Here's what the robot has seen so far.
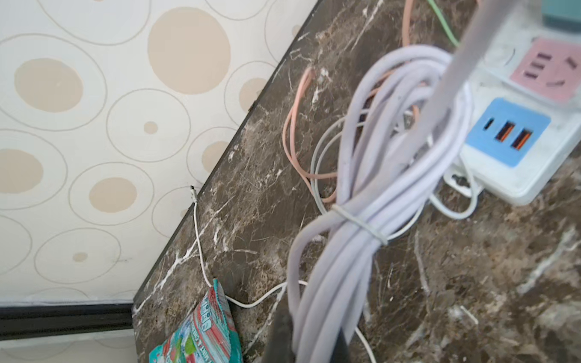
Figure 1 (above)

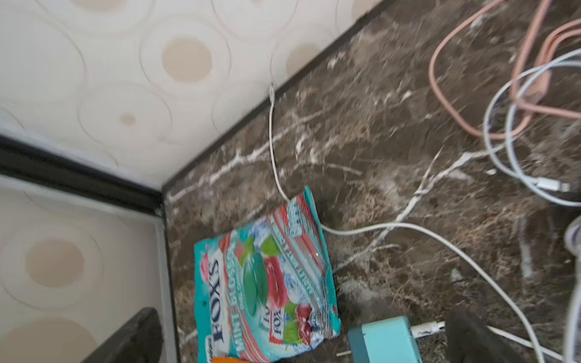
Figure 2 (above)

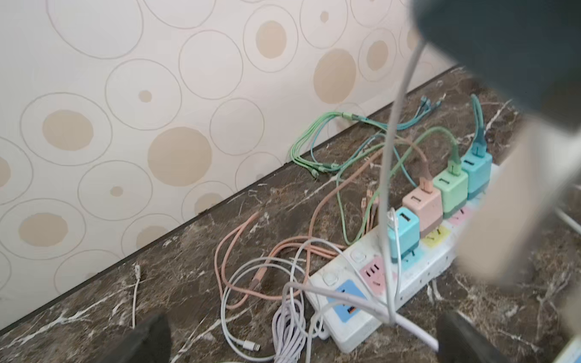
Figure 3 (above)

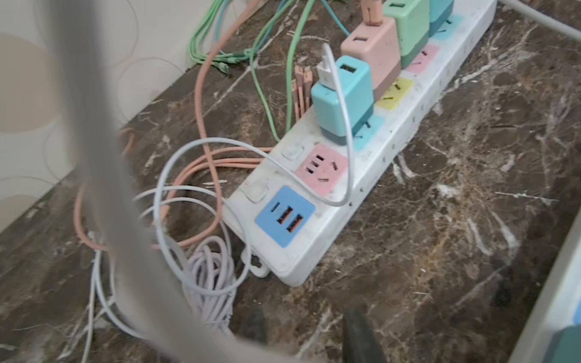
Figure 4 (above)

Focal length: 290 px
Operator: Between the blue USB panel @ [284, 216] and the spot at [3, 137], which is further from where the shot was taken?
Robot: spot at [3, 137]
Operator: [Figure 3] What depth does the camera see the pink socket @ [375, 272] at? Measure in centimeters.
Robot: 32.5
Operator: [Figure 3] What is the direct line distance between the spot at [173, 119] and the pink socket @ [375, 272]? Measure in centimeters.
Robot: 38.1
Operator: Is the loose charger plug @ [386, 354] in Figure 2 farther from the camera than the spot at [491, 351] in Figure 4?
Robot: Yes
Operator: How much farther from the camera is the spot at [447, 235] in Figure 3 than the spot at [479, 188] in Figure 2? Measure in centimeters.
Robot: 10.0
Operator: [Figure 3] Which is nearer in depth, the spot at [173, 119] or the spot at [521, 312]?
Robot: spot at [521, 312]
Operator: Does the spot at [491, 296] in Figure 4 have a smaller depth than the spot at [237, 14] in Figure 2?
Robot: Yes
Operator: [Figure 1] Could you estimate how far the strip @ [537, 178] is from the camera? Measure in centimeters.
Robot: 15.7
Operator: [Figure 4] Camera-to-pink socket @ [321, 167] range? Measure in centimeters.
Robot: 21.2
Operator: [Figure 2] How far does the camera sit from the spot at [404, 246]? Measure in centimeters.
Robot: 24.5
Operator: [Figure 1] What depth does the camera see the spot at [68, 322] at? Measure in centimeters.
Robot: 48.0
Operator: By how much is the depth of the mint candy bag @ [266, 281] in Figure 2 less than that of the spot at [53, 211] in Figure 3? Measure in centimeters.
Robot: 19.4
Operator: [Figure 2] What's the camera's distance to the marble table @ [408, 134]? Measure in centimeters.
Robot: 27.1
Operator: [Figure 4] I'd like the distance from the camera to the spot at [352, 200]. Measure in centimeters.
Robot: 20.4
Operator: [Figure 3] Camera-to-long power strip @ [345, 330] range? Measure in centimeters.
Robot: 29.3
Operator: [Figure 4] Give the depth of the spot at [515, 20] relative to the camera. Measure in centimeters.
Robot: 25.6
